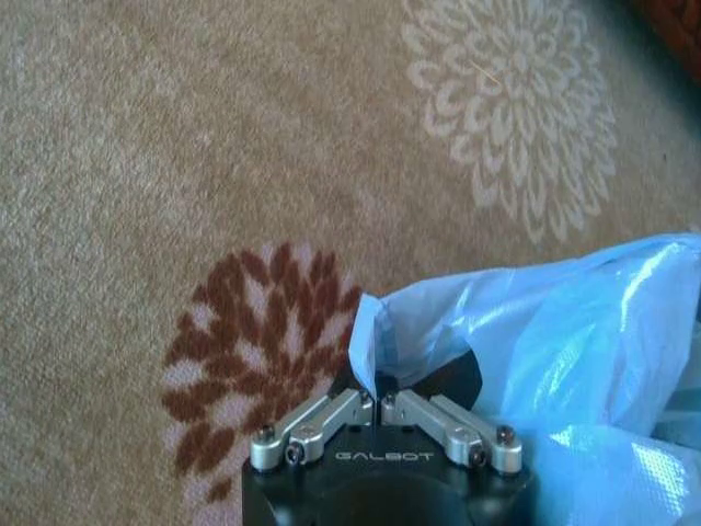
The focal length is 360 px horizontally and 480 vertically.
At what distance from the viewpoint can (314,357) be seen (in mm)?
350

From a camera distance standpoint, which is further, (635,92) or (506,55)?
(635,92)

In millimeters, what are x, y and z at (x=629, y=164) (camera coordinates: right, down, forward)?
(486, -136, 629)

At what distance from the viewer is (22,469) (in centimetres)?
25.3

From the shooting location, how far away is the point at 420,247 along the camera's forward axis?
424 mm

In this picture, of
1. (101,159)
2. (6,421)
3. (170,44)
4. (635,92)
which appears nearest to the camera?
(6,421)

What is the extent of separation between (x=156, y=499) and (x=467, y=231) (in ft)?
1.27

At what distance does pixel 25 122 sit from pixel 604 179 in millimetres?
749

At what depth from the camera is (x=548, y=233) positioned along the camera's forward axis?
0.51m

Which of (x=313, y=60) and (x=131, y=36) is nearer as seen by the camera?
(x=131, y=36)

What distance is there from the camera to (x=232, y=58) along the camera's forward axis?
1.234 feet

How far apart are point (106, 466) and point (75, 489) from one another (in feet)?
0.07

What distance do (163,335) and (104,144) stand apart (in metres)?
0.14

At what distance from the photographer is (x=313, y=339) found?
353 mm

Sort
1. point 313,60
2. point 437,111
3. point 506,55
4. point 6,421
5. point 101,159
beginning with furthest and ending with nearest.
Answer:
point 506,55 > point 437,111 > point 313,60 > point 101,159 > point 6,421

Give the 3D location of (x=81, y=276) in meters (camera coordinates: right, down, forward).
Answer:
(-0.222, 0.006, 0.286)

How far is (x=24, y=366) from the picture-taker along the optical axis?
26.1cm

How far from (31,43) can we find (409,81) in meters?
0.39

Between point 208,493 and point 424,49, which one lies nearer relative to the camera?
point 208,493

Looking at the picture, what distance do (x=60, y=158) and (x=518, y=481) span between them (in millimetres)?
370

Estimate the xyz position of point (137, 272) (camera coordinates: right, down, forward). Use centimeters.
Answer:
(-18.6, 0.3, 30.2)

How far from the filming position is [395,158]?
0.43m

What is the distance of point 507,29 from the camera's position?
57.0cm
